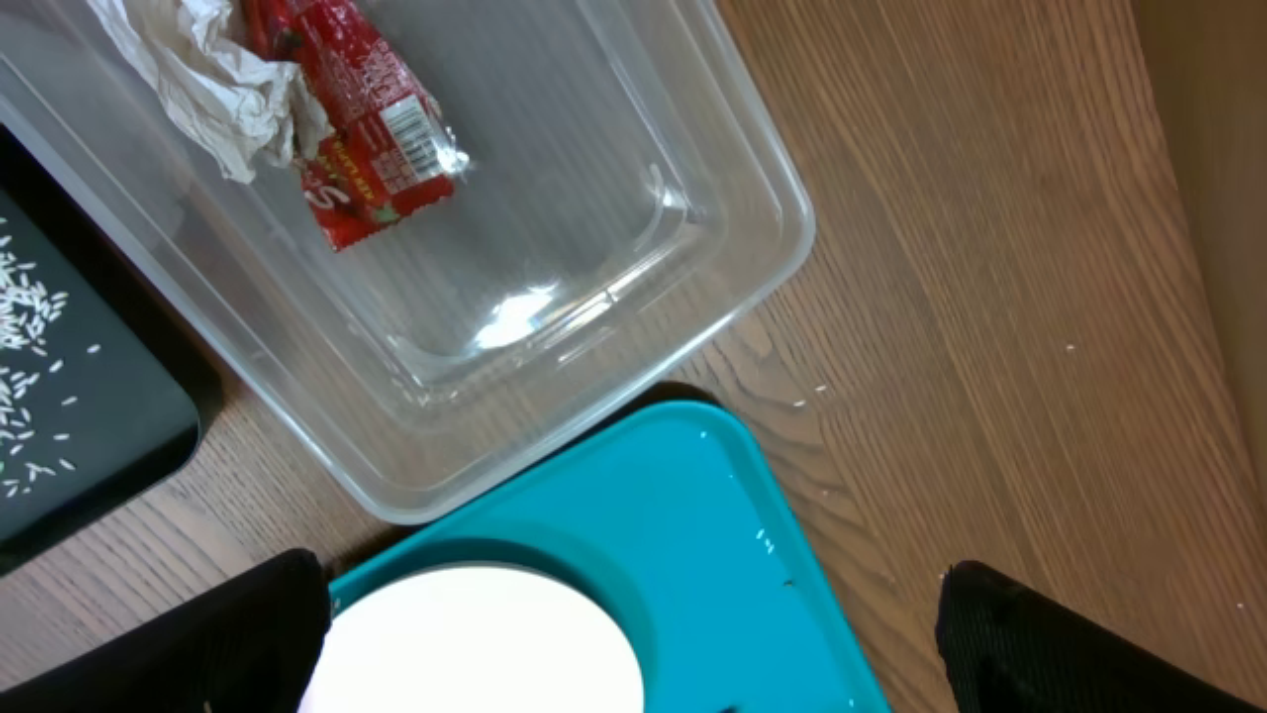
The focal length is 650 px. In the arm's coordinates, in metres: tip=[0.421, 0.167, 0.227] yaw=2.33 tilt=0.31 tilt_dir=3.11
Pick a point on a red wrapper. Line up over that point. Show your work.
Red wrapper: at (385, 167)
Where the gripper would land: (531, 315)
Gap right in the image ≈ -0.060 m
Gap up in the image ≈ 0.068 m
Image right, in the arm's axes = (cos(yaw), sin(yaw)) = (cos(2.33), sin(2.33)) = (-0.688, 0.725)
Image up, in the arm's axes = (-sin(yaw), cos(yaw)) = (-0.725, -0.688)
Move = gap right × image right + gap up × image up = -0.060 × (-0.688, 0.725) + 0.068 × (-0.725, -0.688) = (-0.008, -0.090) m
Target = tip + move = (0.421, 0.167) + (-0.008, -0.090) = (0.413, 0.077) m
Distance to move = √((-0.008)² + (-0.090)²) = 0.090 m
Lined up before moving (within 0.02 m)? 0.090 ≥ 0.02, so no
